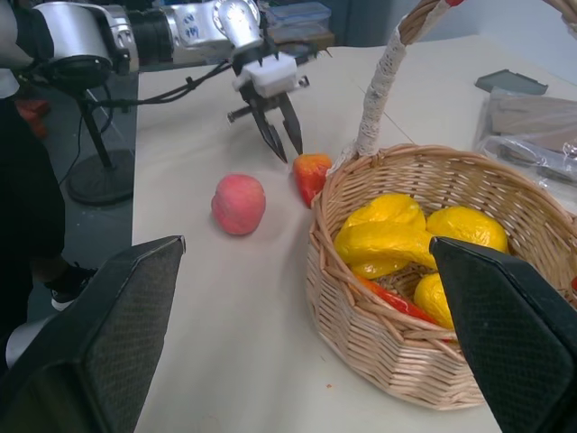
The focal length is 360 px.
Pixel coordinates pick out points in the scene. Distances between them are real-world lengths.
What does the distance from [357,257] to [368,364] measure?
0.079 m

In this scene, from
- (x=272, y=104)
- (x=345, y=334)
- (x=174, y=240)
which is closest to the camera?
(x=174, y=240)

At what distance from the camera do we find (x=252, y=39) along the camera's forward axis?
1.170 feet

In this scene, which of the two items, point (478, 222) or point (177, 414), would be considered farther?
point (478, 222)

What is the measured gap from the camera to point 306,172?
40.0 centimetres

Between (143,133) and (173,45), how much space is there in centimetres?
17.4

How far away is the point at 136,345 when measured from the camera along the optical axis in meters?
0.069

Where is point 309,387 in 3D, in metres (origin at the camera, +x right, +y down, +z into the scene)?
(0.019, 0.126, 0.262)

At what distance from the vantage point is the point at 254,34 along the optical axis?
14.09 inches

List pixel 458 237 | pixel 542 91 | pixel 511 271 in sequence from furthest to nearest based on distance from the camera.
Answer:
pixel 542 91 → pixel 458 237 → pixel 511 271

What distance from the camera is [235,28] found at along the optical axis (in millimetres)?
356

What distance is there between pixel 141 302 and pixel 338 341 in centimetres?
21.4

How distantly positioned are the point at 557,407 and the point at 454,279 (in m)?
0.035

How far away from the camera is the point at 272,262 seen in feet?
1.136

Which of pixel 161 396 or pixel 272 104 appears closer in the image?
pixel 161 396

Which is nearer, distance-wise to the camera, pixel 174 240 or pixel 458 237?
pixel 174 240

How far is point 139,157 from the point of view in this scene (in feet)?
1.535

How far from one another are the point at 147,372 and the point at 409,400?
0.755ft

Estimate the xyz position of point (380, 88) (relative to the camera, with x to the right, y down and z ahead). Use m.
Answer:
(0.072, -0.094, 0.263)

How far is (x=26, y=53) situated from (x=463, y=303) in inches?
14.97

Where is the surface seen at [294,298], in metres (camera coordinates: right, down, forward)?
(0.010, 0.072, 0.317)

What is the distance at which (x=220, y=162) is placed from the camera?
0.460m

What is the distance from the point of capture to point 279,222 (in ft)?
1.260
